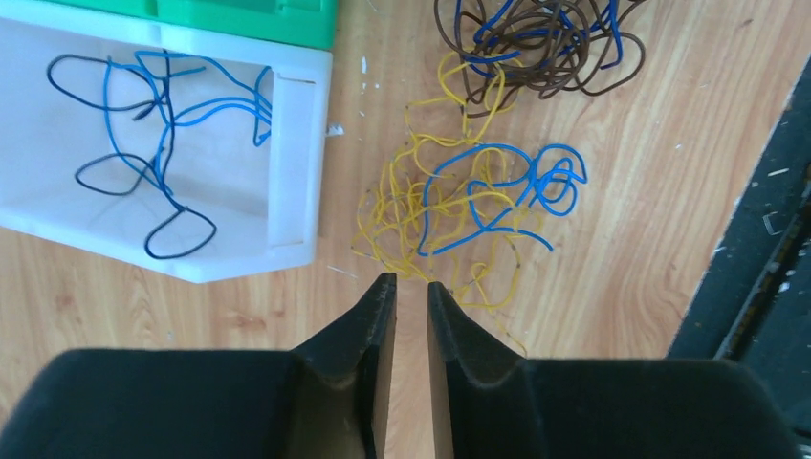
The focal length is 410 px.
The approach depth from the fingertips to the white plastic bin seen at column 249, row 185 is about 11.5 cm.
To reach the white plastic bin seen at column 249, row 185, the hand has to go left.
